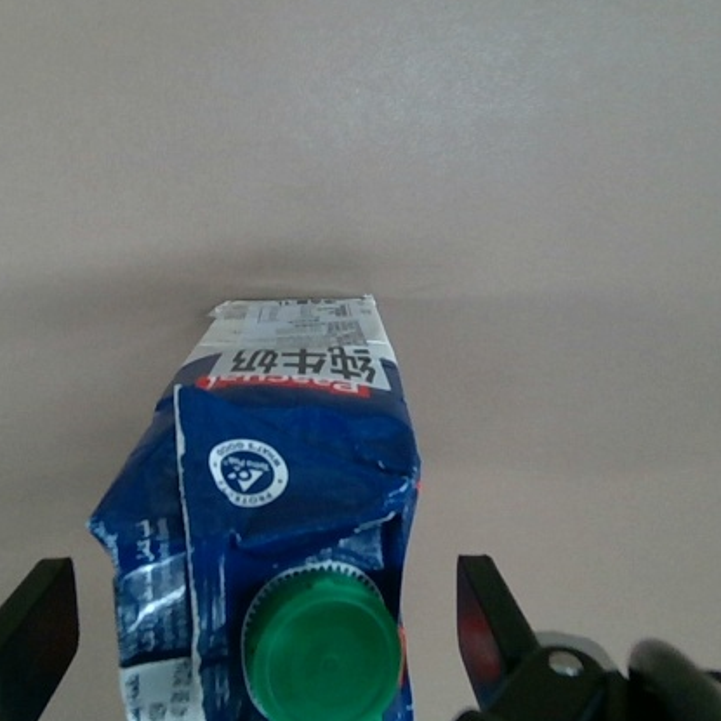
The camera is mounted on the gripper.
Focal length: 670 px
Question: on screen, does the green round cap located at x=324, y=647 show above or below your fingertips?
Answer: below

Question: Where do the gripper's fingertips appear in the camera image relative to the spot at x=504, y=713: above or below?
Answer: above

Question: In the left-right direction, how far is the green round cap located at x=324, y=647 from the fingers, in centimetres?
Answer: 1.3 centimetres to the right

